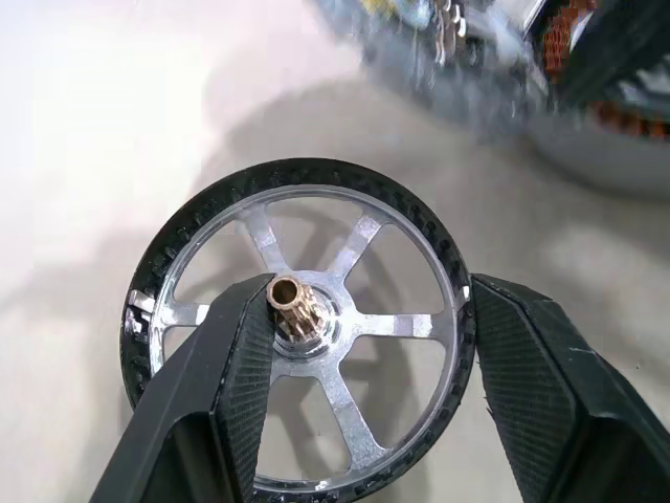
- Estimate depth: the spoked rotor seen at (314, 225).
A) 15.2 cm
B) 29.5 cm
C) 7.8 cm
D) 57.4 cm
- A)
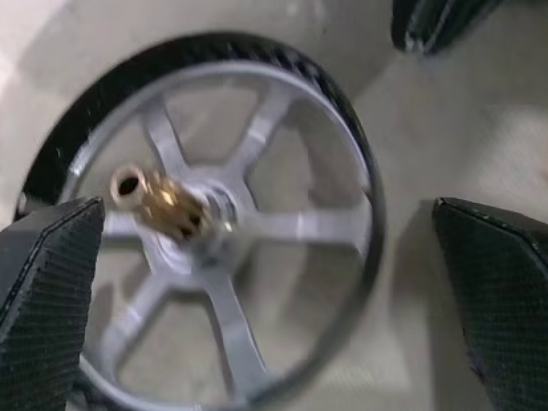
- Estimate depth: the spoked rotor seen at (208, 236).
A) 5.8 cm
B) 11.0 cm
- B)
